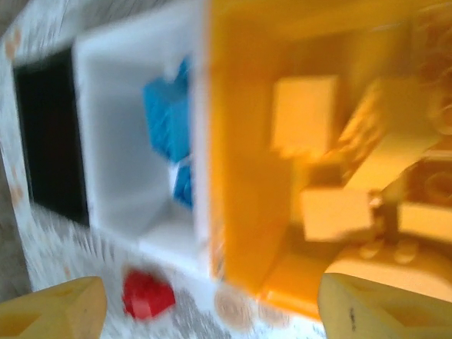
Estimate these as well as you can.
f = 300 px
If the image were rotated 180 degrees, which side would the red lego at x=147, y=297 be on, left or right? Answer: right
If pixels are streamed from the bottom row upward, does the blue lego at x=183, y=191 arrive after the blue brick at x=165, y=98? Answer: no
